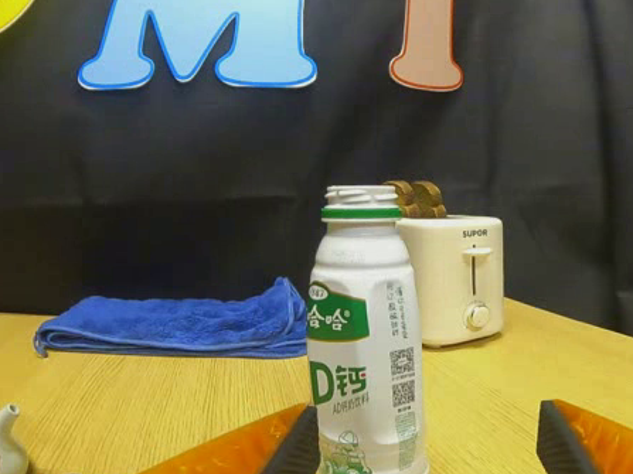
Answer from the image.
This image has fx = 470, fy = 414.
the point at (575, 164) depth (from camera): 67.4 centimeters.
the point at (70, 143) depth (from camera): 60.1 centimeters.
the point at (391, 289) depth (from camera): 20.1 centimeters.
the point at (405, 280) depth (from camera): 20.6 centimeters.
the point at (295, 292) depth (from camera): 58.8 centimeters.
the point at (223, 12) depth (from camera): 61.2 centimeters.
